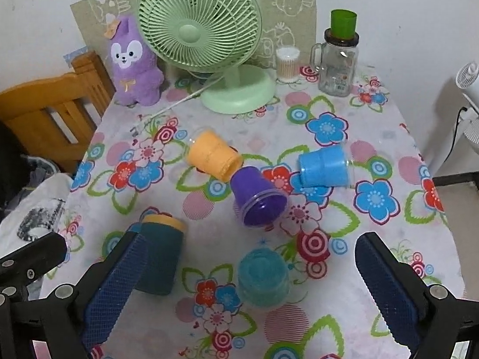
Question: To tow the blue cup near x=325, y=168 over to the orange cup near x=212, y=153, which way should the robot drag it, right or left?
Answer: left

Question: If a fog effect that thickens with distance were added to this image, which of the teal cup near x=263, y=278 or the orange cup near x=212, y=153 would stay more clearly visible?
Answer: the teal cup

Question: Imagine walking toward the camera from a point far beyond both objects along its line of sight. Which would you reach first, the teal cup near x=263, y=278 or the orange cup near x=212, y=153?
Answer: the orange cup

